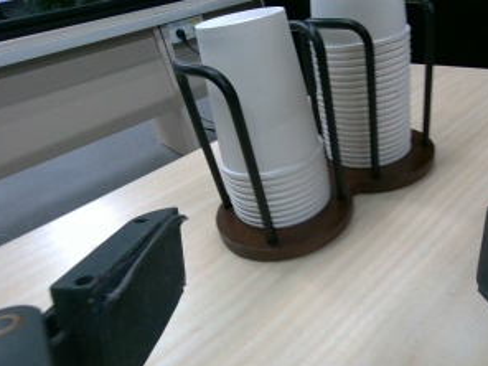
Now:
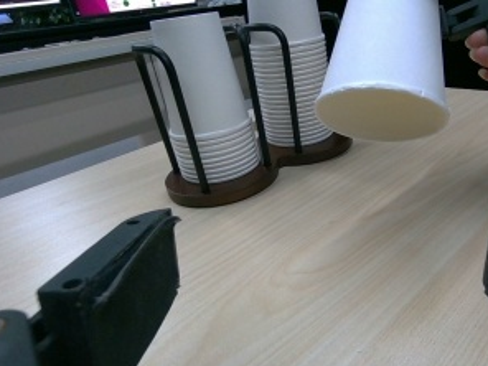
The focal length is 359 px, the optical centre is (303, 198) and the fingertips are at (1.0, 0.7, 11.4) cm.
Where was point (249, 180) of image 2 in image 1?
[324, 225]
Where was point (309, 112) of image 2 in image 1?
[391, 126]
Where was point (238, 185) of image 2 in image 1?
[311, 232]
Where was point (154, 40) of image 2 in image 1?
[204, 56]
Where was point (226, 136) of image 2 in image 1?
[296, 172]
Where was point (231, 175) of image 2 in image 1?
[301, 217]
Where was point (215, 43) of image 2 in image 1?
[284, 54]
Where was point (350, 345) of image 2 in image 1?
out of view
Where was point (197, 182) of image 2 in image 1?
[258, 226]
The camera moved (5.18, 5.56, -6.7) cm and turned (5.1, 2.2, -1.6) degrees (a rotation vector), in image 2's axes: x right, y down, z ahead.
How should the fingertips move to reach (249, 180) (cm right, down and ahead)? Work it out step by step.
In image 1: (324, 225)
Lens distortion: small
Without the rotation = (324, 225) rotated by (-5.1, -2.2, 1.6) degrees = (309, 258)
Parallax in y = 258 - 180 = 78 px
Pixels from centre = 258 - 198 = 60 px
Depth = (focal length * move down - pixels from centre * move ahead) / parallax = (359 * 5.56 - 60 * (-6.7)) / 78 = (1996.04 - (-402)) / 78 = 2398.04 / 78 = 30.7 cm
Right of the camera = (x - centre x) * depth / focal length = (249 - 303) * 30.7 / 359 = -4.6 cm
Down from the camera = (y - centre y) * depth / focal length = (180 - 198) * 30.7 / 359 = -1.5 cm
From the fingertips = (right, down, depth) - fingertips = (-4.6, -1.5, 30.7) - (1.0, 0.7, 11.4) = (-5.6, -2.2, 19.3) cm
Is that point where the fingertips would close? no
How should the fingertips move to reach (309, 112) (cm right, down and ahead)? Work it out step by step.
In image 1: (391, 126)
Lens distortion: small
Without the rotation = (391, 126) rotated by (-5.1, -2.2, 1.6) degrees = (377, 161)
Parallax in x = 377 - 309 = 68 px
Pixels from centre = 377 - 303 = 74 px
Depth = (focal length * move right - pixels from centre * move ahead) / parallax = (359 * 5.18 - 74 * (-6.7)) / 68 = (1859.62 - (-495.8)) / 68 = 2355.42 / 68 = 34.6 cm
Right of the camera = (x - centre x) * depth / focal length = (309 - 303) * 34.6 / 359 = 0.6 cm
Down from the camera = (y - centre y) * depth / focal length = (112 - 198) * 34.6 / 359 = -8.3 cm
From the fingertips = (right, down, depth) - fingertips = (0.6, -8.3, 34.6) - (1.0, 0.7, 11.4) = (-0.4, -9.0, 23.2) cm
Is that point where the fingertips would close? no
